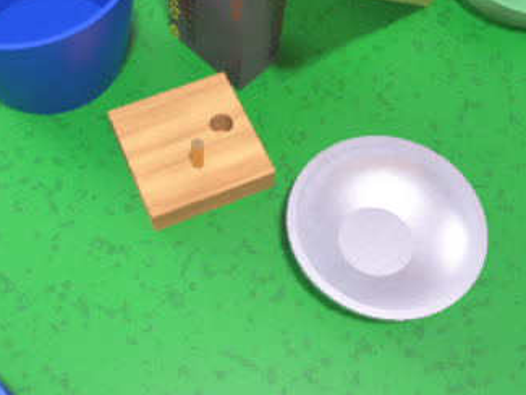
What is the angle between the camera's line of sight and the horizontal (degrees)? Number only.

64

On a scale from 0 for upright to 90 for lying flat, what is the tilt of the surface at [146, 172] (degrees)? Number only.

90

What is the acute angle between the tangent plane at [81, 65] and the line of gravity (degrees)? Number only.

11

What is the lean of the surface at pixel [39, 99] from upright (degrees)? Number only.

13

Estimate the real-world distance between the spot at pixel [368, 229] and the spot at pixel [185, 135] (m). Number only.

0.110

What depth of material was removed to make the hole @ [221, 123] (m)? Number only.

0.017

